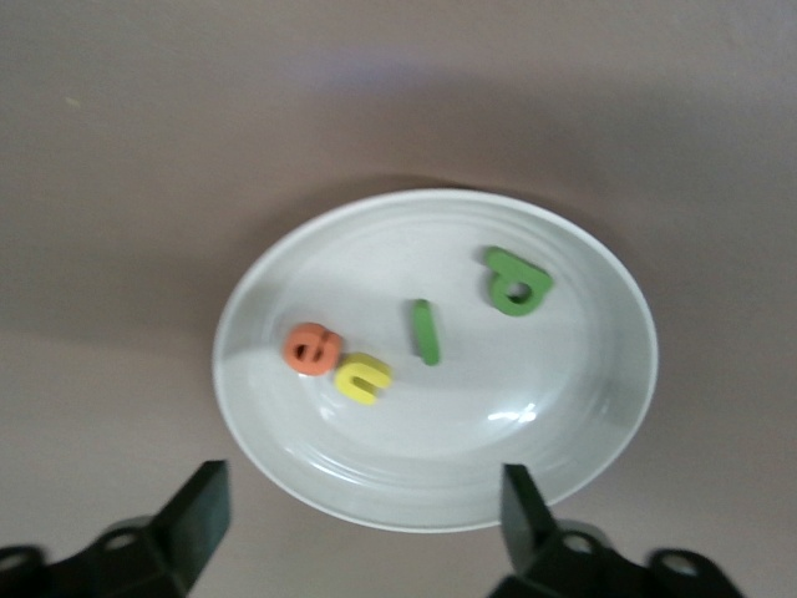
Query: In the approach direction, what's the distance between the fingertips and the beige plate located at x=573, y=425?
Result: Approx. 3.2in.
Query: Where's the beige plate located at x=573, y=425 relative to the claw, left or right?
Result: Right.
